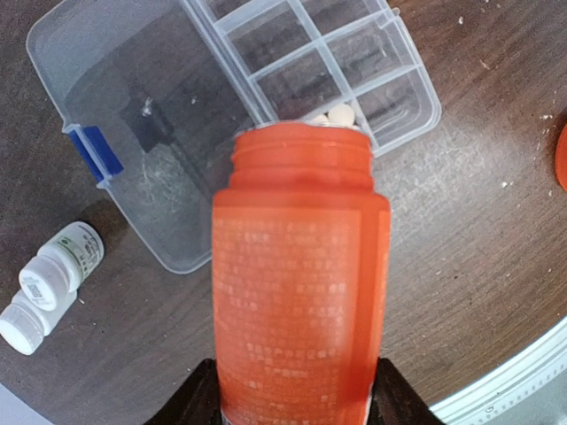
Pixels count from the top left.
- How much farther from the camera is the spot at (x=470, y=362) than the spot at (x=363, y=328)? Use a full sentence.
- The extra depth of the spot at (x=470, y=362) over the spot at (x=363, y=328) is 0.135 meters.
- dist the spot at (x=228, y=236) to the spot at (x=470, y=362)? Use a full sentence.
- The direct distance between the spot at (x=228, y=236) and the spot at (x=470, y=362) works out to 0.245 meters.
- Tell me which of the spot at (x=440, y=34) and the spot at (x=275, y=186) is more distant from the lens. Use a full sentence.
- Depth comparison of the spot at (x=440, y=34) and the spot at (x=275, y=186): the farther is the spot at (x=440, y=34).
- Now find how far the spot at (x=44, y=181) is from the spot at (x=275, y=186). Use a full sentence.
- The distance of the spot at (x=275, y=186) from the spot at (x=44, y=181) is about 0.157 meters.
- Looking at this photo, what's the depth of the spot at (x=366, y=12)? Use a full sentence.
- In camera coordinates, the spot at (x=366, y=12) has a depth of 0.104 meters.
